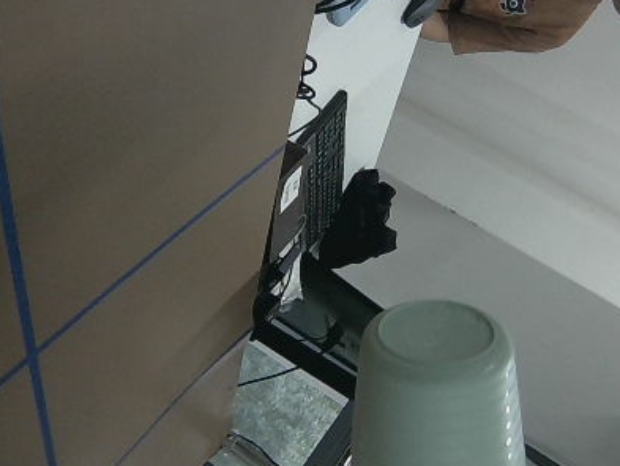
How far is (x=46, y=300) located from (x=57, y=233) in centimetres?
7.3

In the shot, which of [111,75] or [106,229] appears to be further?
[106,229]

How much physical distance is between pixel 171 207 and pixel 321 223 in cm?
85.1

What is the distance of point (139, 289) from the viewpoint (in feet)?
2.549

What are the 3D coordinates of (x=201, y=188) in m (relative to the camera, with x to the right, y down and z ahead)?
(-0.114, -0.047, 0.771)

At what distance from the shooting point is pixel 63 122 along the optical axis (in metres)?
0.521

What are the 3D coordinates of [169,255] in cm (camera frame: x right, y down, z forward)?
(-15.1, 2.4, 79.5)

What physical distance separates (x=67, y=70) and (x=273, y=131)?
0.380m

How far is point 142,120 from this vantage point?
1.990 ft

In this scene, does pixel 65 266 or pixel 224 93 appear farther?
pixel 224 93

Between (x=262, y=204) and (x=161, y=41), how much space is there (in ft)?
1.324

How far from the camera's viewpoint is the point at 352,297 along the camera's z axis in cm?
112.1

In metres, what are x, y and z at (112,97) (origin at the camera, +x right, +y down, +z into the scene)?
(-0.149, -0.103, 0.553)

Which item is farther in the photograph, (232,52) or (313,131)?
(313,131)

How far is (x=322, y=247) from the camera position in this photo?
5.540ft

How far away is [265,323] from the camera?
1.317 metres

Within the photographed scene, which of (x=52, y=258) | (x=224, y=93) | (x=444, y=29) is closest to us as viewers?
(x=52, y=258)

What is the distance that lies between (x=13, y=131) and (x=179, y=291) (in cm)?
41.4

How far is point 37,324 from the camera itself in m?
0.642

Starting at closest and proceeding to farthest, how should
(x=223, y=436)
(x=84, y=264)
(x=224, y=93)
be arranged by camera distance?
(x=84, y=264)
(x=224, y=93)
(x=223, y=436)

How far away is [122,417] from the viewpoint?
93.4 centimetres

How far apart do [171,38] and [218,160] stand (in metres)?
0.212

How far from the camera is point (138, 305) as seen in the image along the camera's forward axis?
79.5 centimetres
